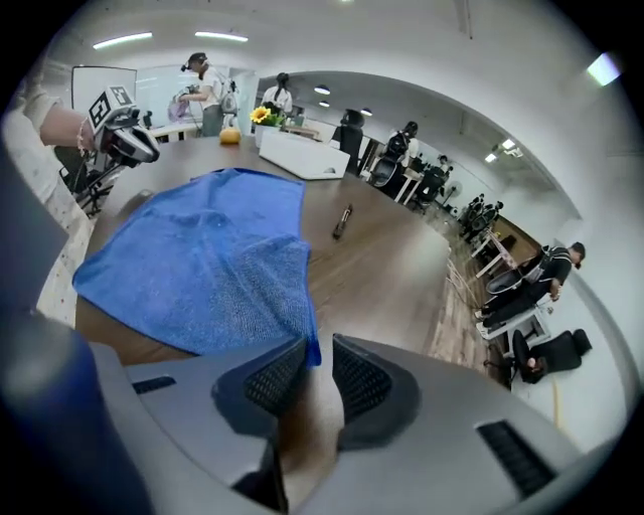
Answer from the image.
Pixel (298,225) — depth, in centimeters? Depth: 23.6 cm.
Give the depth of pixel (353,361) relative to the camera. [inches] 3.2 in, roughly.
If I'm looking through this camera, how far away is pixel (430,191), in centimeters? Around 288.2 cm.
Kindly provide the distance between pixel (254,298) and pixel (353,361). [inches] That's roughly 4.0 in.
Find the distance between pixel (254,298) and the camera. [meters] About 0.134 m from the camera.
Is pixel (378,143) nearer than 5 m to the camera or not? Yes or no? Yes.
